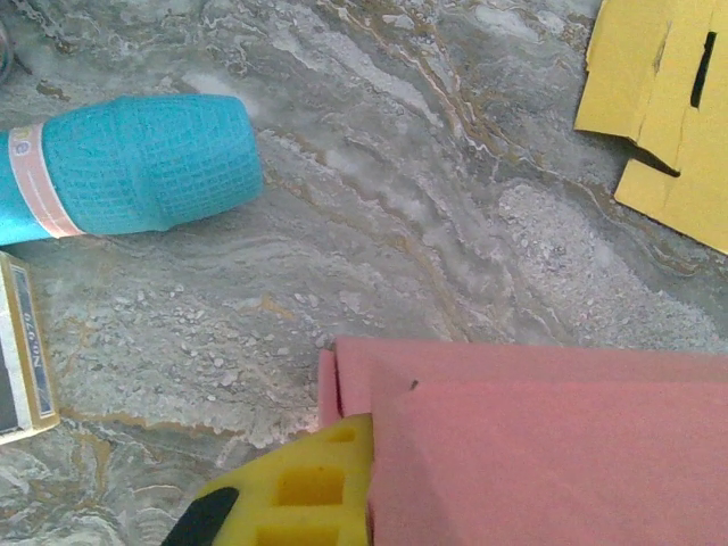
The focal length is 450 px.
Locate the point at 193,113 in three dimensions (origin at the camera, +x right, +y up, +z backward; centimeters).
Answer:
(-5.6, 5.1, -14.2)

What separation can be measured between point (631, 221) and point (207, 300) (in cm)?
22.0

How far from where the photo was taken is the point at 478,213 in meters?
0.215

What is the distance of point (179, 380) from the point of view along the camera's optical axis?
16.6 centimetres

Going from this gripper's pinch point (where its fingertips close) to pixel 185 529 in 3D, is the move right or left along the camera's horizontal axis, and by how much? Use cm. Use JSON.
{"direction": "left", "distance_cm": 2.4}

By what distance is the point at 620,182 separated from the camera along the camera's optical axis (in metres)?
0.239

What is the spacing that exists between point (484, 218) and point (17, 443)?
204 millimetres

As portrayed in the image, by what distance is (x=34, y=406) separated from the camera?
0.139 m

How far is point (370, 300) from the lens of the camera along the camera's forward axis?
192 millimetres

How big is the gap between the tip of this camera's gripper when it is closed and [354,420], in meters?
0.010

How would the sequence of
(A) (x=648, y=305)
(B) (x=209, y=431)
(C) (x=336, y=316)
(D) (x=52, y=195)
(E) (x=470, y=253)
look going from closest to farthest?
(D) (x=52, y=195) < (B) (x=209, y=431) < (C) (x=336, y=316) < (E) (x=470, y=253) < (A) (x=648, y=305)

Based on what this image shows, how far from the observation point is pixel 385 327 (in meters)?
0.192

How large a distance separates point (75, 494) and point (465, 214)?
0.190 meters

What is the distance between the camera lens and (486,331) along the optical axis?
0.205 metres

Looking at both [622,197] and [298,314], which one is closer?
[298,314]

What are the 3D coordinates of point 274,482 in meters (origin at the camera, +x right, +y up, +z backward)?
(-0.015, -0.032, -0.068)

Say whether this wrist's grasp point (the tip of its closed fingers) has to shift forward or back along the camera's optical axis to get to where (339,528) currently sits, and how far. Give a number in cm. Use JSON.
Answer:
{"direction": "back", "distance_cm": 3.8}

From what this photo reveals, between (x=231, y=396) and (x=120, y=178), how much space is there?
87 millimetres

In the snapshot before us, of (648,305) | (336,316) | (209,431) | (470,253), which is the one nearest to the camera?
(209,431)

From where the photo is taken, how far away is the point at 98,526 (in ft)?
0.496

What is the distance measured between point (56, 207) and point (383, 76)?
0.490 ft

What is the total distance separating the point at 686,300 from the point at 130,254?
0.902ft

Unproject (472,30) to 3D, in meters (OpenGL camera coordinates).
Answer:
(0.054, 0.129, -0.234)

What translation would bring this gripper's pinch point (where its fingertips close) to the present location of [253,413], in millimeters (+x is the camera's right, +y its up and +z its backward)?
(-46, -19, -78)

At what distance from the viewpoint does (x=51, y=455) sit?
0.495 ft

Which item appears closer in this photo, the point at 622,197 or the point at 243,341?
the point at 243,341

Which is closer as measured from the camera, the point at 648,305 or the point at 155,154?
the point at 155,154
